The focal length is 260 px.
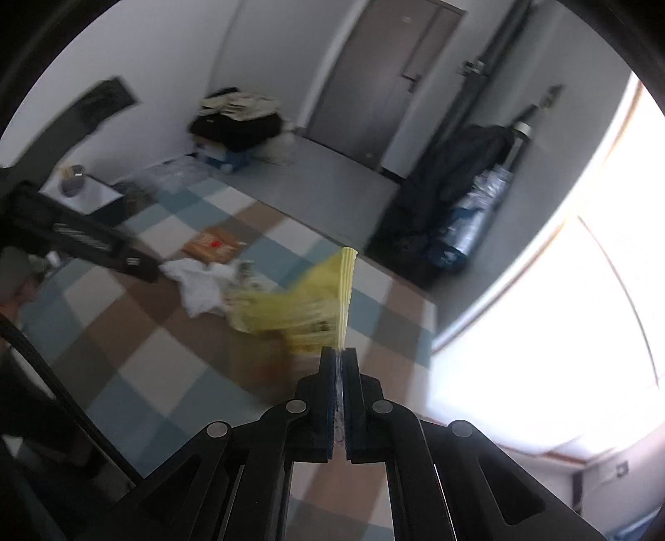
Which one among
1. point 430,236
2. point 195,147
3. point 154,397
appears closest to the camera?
point 154,397

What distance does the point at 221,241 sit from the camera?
0.301m

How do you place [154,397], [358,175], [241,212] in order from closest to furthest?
[154,397] → [241,212] → [358,175]

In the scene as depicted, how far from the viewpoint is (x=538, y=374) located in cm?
38.4

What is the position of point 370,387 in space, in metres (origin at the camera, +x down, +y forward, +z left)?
(0.038, 0.093, -0.012)

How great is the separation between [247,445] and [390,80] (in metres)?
2.596

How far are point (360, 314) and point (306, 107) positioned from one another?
252.4 centimetres

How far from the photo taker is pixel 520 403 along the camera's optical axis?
1.479ft

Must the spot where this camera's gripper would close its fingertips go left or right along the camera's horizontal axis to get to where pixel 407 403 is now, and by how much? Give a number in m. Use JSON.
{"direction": "right", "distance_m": 0.073}

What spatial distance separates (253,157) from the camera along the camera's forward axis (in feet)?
4.725

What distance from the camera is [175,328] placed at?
0.207 m

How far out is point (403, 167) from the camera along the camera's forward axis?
7.308ft

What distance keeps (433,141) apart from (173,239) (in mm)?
921

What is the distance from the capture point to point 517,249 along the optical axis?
0.290m

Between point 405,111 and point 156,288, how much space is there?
2445mm

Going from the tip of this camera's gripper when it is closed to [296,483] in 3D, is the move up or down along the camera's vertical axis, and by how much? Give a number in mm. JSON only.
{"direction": "down", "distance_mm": 120}

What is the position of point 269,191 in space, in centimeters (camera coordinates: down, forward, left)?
(-52.3, 127.4, 37.6)

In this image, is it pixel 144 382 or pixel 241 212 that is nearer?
pixel 144 382

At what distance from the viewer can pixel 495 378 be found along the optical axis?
1.403 feet

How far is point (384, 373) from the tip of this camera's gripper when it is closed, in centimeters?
15.7

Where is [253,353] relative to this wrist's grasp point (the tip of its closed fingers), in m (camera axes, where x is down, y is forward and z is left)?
(0.025, 0.098, 0.081)

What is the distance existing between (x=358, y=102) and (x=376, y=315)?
7.915 feet

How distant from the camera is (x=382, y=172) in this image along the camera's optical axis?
7.592ft

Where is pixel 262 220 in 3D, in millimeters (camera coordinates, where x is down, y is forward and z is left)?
(-101, 361, 115)

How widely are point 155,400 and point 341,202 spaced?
1.485 meters

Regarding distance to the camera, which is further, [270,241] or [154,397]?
[270,241]

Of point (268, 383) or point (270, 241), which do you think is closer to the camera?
point (268, 383)
